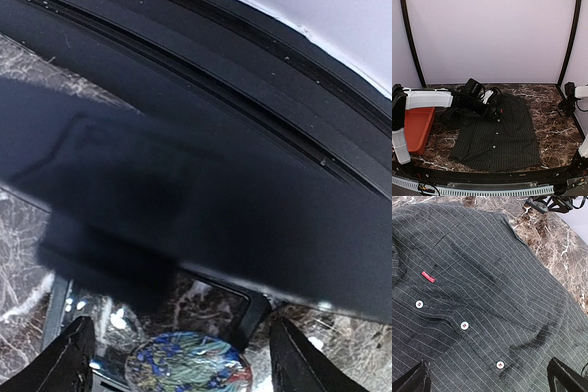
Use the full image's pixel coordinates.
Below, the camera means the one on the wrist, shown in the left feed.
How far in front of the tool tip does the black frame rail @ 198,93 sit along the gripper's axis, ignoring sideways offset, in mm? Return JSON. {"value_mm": 54}
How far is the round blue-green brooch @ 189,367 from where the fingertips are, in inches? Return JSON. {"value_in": 0.5}
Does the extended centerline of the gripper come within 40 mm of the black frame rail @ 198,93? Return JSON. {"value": false}
